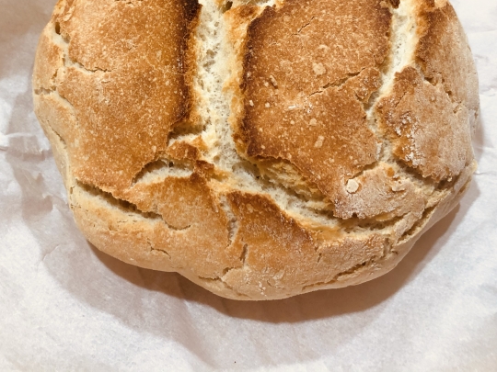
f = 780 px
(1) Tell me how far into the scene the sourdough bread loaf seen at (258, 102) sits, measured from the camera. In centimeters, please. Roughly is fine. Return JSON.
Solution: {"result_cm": 38}
